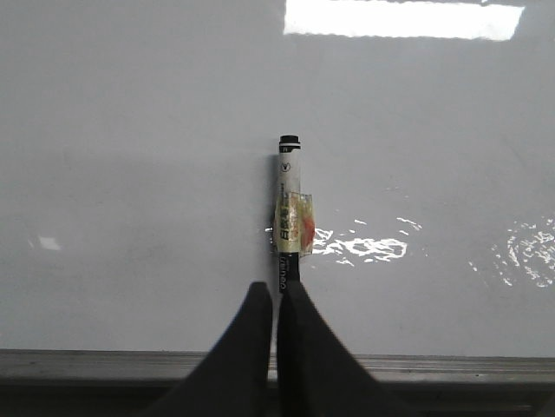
(1) What distance is the marker from the robot's fingertips, in cm?
Solution: 17.1 cm
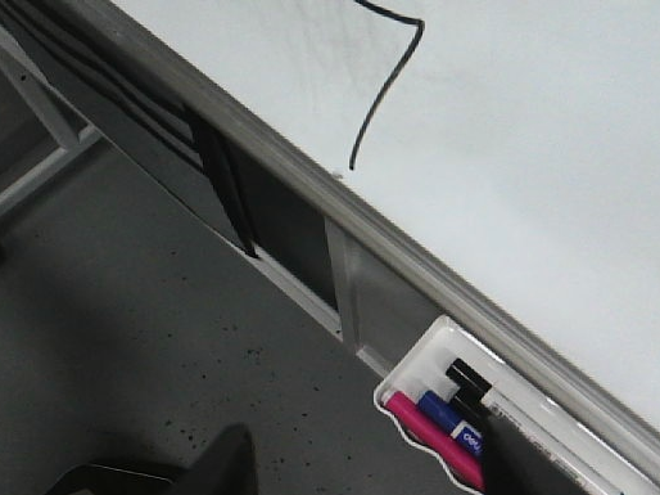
(2) What distance is the marker at (433, 405) from the robot's fingertips, in cm?
Solution: 32.0 cm
